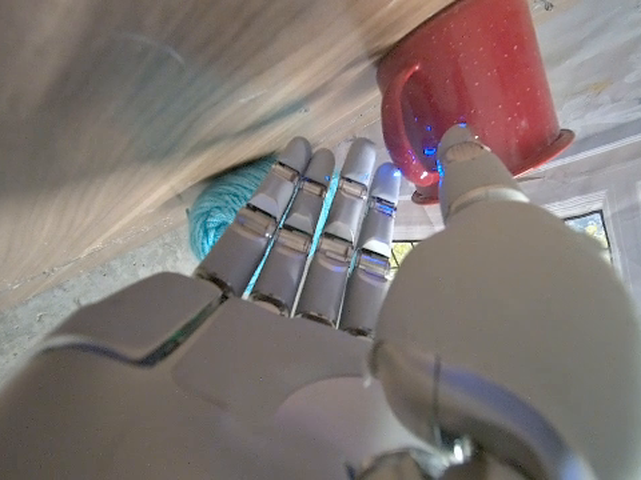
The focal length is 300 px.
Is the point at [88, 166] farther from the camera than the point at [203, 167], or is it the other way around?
the point at [203, 167]
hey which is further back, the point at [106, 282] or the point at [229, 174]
the point at [106, 282]
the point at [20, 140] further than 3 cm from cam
yep
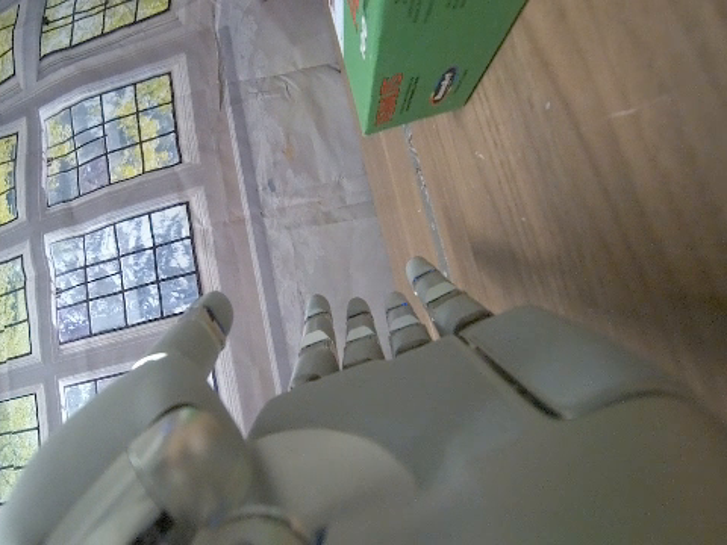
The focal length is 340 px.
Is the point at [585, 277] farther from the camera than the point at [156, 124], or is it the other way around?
the point at [156, 124]
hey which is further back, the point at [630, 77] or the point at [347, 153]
the point at [347, 153]
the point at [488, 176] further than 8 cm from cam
yep
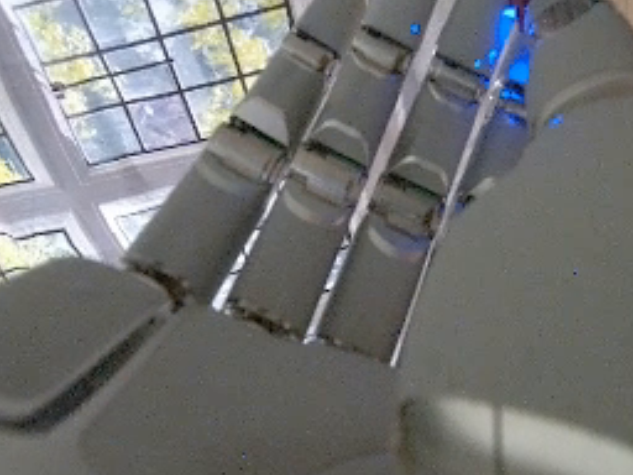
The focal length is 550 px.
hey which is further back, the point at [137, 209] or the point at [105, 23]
the point at [137, 209]
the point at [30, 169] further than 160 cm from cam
nope
